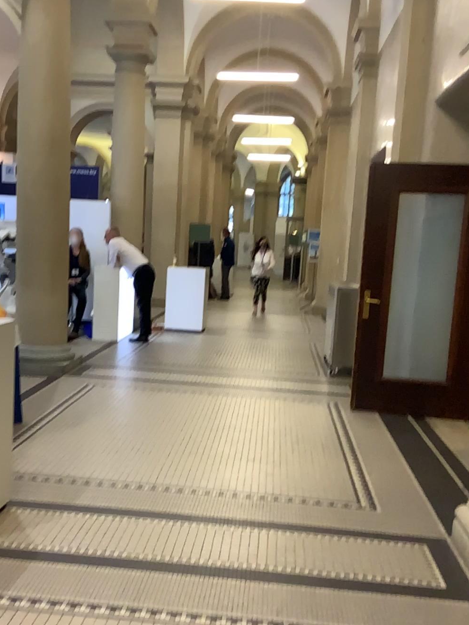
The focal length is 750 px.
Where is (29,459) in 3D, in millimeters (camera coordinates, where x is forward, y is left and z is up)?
(4666, 1293, -925)

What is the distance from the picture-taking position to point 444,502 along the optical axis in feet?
13.7

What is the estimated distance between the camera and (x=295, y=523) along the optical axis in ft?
12.6

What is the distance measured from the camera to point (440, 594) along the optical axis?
3197 millimetres

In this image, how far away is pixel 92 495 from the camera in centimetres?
413

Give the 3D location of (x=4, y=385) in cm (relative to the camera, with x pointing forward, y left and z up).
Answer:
(383, 119, -37)

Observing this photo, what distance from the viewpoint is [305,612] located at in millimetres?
2973

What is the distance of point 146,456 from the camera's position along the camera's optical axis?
494cm

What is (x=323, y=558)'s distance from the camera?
3470 millimetres

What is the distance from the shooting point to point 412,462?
4.82 meters

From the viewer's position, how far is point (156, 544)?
352 centimetres
